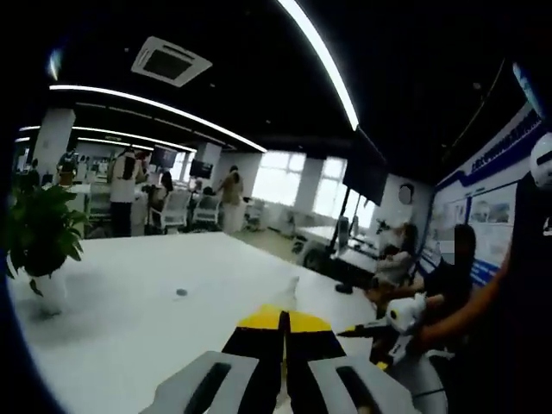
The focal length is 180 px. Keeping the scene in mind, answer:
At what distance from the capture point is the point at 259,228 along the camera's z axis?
4.891m

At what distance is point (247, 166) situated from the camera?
221.84 inches

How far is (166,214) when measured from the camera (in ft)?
7.176

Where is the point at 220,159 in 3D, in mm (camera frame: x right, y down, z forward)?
(-2360, -2340, 6051)

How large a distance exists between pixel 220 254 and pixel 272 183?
180.95 inches

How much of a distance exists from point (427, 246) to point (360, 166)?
3.187m

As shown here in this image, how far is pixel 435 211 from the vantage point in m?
2.832

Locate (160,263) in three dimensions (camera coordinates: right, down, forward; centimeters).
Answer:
(-52.1, 16.3, 62.3)

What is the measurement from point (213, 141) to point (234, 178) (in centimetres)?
307.0

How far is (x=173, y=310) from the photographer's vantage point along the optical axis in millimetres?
406

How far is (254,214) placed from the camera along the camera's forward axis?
467.9 centimetres

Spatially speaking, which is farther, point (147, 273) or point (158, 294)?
point (147, 273)

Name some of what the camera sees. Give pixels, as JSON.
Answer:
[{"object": "plant", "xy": [40, 236]}]

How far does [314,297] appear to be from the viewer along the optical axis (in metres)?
0.716

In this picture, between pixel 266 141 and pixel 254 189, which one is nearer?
pixel 266 141

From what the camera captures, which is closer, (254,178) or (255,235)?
(255,235)

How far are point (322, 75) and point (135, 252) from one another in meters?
2.702

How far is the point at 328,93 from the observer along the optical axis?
2.229 meters
